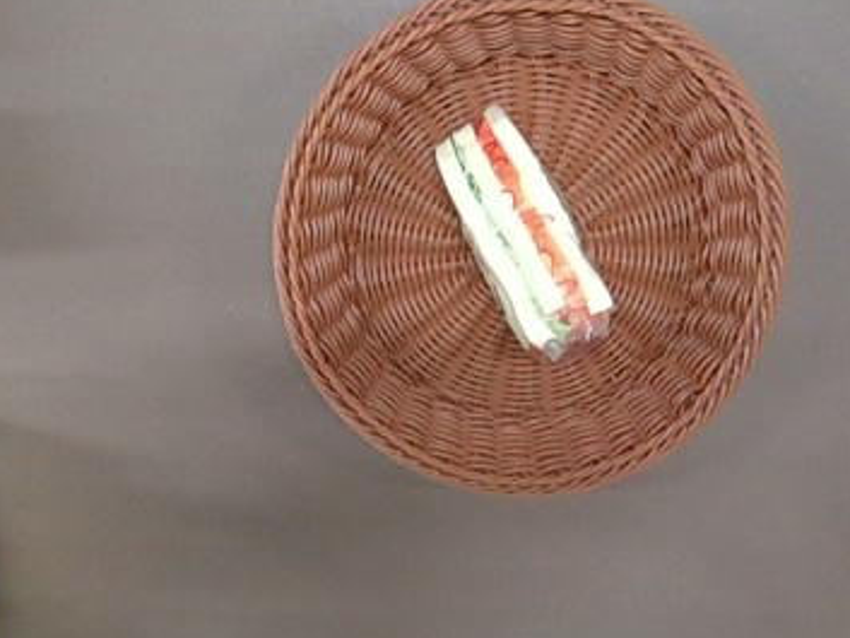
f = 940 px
What's the sandwich's width in cm?
Answer: 5.3 cm
Which lies at a shorter distance from the camera: the sandwich or the basket?
Answer: The sandwich
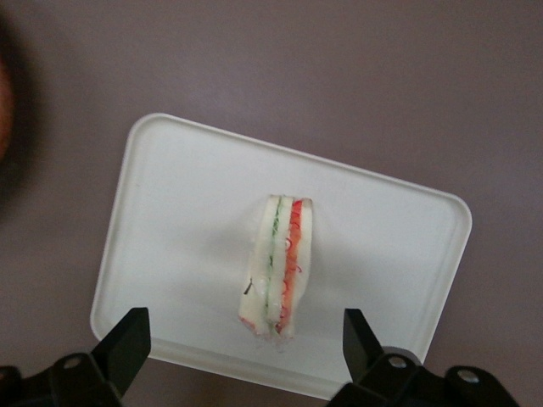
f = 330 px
What's the tray's width in cm?
Answer: 27.0 cm
